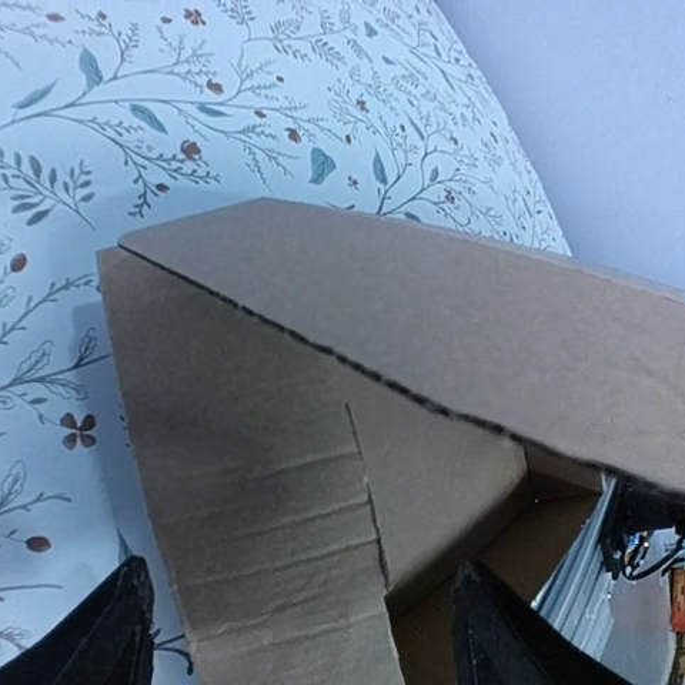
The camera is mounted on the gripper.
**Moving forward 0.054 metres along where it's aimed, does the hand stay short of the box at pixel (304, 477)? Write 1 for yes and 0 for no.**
0

